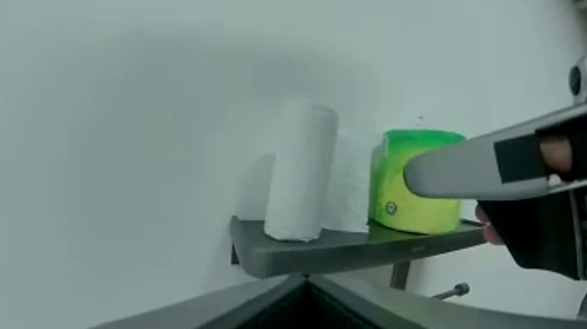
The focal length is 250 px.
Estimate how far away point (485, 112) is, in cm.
38.9
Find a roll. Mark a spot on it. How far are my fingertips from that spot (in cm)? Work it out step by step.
Where the fingertips would meet: pixel (322, 273), depth ≈ 11.0 cm
Roll: pixel (308, 129), depth ≈ 18.7 cm
Ahead = object depth - fingertip depth = 18.7 - 11.0 = 7.7 cm
Right of the fingertips ≈ -0.6 cm
Down from the fingertips ≈ -7.5 cm
Total distance = √(ahead² + right² + down²) = √(7.7² + (-0.6)² + (-7.5)²) = 10.8 cm
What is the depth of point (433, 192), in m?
0.110
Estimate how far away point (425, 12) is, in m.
0.340
